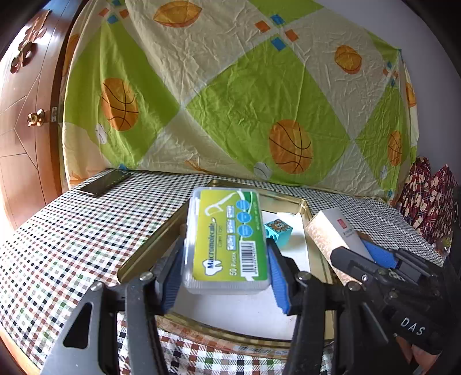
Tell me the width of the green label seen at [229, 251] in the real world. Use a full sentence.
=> The width across the green label seen at [229, 251] works out to 43 millimeters.
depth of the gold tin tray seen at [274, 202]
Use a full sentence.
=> The distance between the camera and the gold tin tray seen at [274, 202] comes out to 346 millimeters.
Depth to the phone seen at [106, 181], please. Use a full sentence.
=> The distance from the camera to the phone seen at [106, 181] is 380 millimeters.
